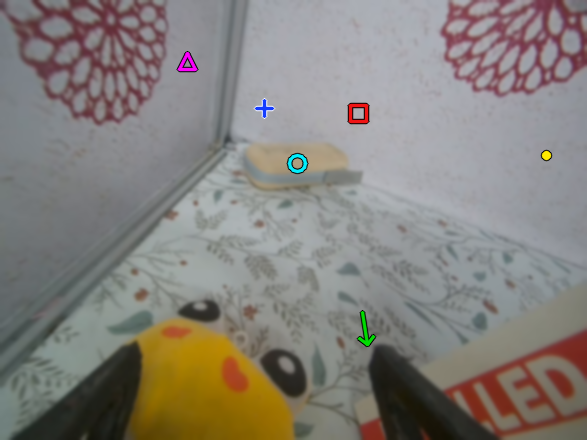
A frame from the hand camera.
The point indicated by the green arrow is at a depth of 24.1 cm.
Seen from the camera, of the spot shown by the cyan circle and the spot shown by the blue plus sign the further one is the spot shown by the blue plus sign.
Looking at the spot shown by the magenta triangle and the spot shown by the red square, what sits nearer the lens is the spot shown by the magenta triangle.
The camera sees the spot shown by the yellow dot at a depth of 44.2 cm.
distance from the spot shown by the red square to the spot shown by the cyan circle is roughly 16.5 cm
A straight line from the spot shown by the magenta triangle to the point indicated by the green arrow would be 38.9 cm long.
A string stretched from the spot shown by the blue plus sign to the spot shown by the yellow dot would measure 45.1 cm.
